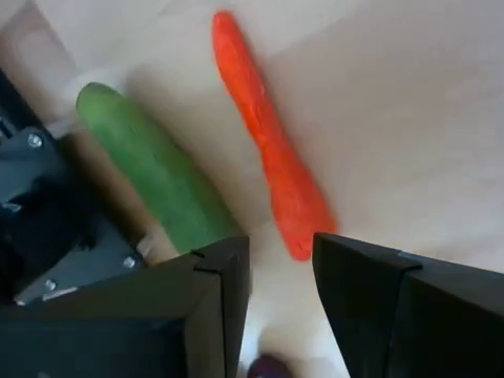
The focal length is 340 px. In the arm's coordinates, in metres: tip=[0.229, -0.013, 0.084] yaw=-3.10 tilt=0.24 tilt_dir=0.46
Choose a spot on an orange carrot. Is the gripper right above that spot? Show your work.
Orange carrot: at (269, 158)
Where the gripper would land: (301, 152)
Error right in the picture ≈ -0.018 m
Error up in the picture ≈ -0.001 m
Picture right, in the arm's axes = (cos(yaw), sin(yaw)) = (cos(-3.10), sin(-3.10)) = (-0.999, -0.042)
Picture up, in the arm's axes = (-sin(yaw), cos(yaw)) = (0.042, -0.999)
Move = error right × picture right + error up × picture up = -0.018 × (-0.999, -0.042) + (-0.001) × (0.042, -0.999) = (0.018, 0.002) m
Target = tip + move = (0.229, -0.013) + (0.018, 0.002) = (0.247, -0.011) m
Distance to move = √(0.018² + 0.002²) = 0.018 m
Lined up (within 0.02 m)? 0.018 < 0.02, so yes
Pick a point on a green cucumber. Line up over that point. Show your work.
Green cucumber: at (154, 172)
Where the gripper would land: (301, 152)
Error right in the picture ≈ -0.086 m
Error up in the picture ≈ -0.011 m
Picture right, in the arm's axes = (cos(yaw), sin(yaw)) = (cos(-3.10), sin(-3.10)) = (-0.999, -0.042)
Picture up, in the arm's axes = (-sin(yaw), cos(yaw)) = (0.042, -0.999)
Move = error right × picture right + error up × picture up = -0.086 × (-0.999, -0.042) + (-0.011) × (0.042, -0.999) = (0.085, 0.015) m
Target = tip + move = (0.229, -0.013) + (0.085, 0.015) = (0.314, 0.002) m
Distance to move = √(0.085² + 0.015²) = 0.086 m
Lined up to begin with (within 0.02 m)? 0.086 ≥ 0.02, so no
